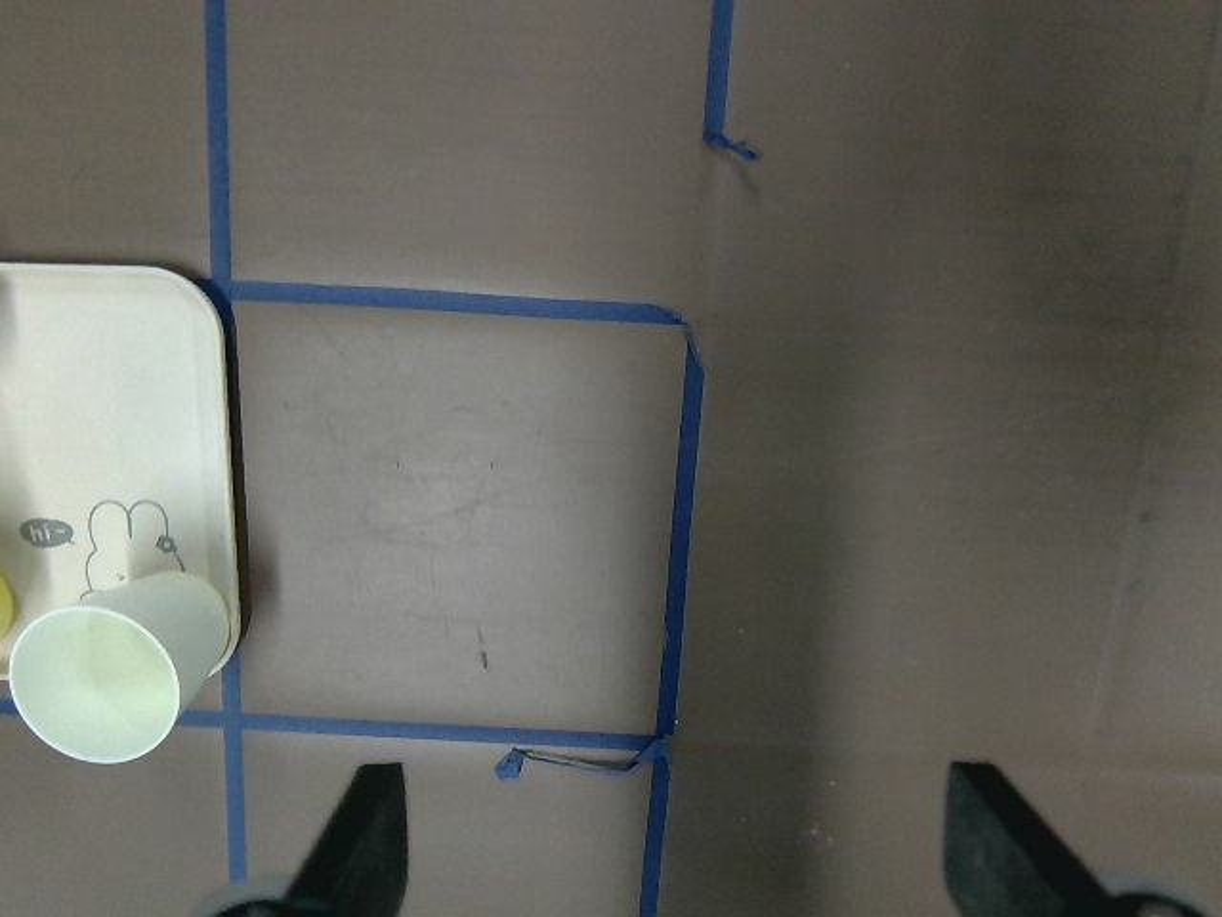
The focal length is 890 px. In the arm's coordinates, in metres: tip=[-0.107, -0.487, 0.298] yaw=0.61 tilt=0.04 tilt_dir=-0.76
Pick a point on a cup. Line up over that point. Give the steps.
Cup: pixel (107, 669)
Going straight down, the gripper lands at: (638, 480)
Error right in the picture ≈ -0.274 m
Error up in the picture ≈ -0.087 m
Picture right, in the arm's axes = (cos(yaw), sin(yaw)) = (cos(0.61), sin(0.61)) = (0.820, 0.573)
Picture up, in the arm's axes = (-sin(yaw), cos(yaw)) = (-0.573, 0.820)
Move = error right * picture right + error up * picture up = -0.274 * (0.820, 0.573) + (-0.087) * (-0.573, 0.820) = (-0.175, -0.228) m
Goal = tip + move = (-0.107, -0.487) + (-0.175, -0.228) = (-0.282, -0.715) m
Length of the move = sqrt((-0.175)^2 + (-0.228)^2) = 0.287 m
Already lined up (within 0.02 m)? 0.287 >= 0.02, so no
